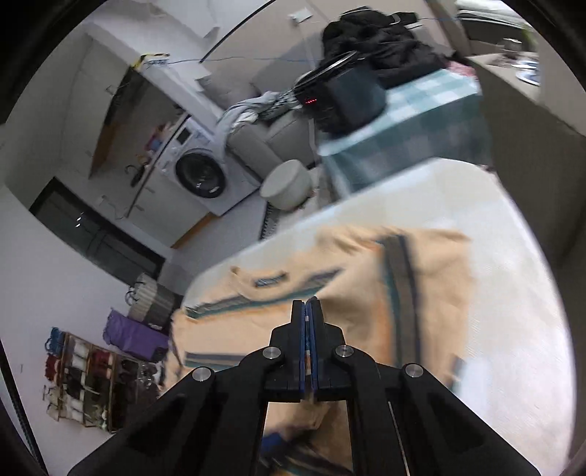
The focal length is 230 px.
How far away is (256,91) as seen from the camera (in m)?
1.58

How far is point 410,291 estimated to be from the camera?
190 millimetres

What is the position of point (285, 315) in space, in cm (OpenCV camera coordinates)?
(-1.8, 8.5, 28.4)

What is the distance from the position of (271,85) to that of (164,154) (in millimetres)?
1093

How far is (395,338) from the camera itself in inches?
6.99

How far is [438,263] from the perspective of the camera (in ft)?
0.58

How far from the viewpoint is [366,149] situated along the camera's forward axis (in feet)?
1.98

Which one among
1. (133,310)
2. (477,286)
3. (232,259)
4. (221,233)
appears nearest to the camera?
(477,286)

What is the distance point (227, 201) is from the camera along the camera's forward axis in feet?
6.60

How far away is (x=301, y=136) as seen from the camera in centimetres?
126.6

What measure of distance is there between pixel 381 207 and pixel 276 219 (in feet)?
3.83

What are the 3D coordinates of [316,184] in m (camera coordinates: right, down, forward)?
(0.099, -0.387, 1.290)

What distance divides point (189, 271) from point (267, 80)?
1.93 meters

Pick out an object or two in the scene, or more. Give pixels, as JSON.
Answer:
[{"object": "white table", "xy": [513, 330]}]

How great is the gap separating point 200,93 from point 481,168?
1807 mm

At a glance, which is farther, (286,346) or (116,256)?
(116,256)

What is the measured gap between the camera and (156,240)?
2620 mm

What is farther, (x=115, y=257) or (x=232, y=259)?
(x=115, y=257)
